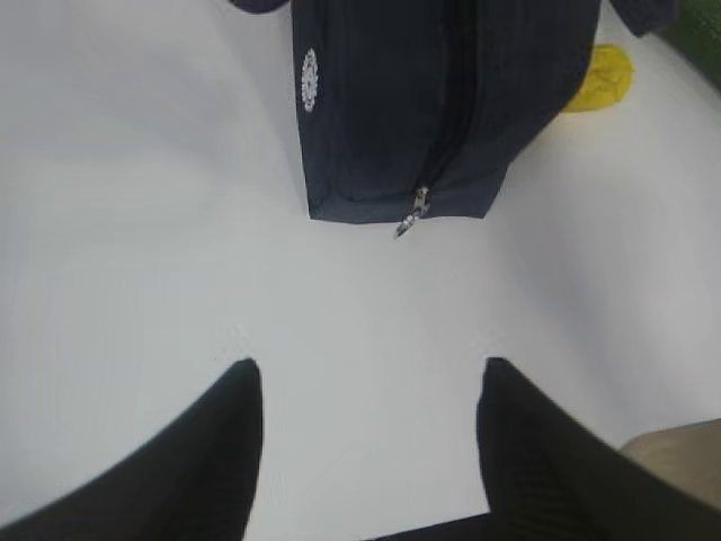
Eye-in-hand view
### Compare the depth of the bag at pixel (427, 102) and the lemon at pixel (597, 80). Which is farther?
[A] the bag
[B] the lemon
[B] the lemon

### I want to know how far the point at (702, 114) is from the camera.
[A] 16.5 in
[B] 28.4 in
[A] 16.5 in

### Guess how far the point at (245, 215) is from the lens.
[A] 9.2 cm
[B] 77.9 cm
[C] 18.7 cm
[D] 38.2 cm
[D] 38.2 cm

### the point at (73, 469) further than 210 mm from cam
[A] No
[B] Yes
[B] Yes

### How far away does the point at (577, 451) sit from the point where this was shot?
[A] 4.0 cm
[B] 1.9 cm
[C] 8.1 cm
[C] 8.1 cm

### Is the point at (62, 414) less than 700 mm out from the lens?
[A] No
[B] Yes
[B] Yes

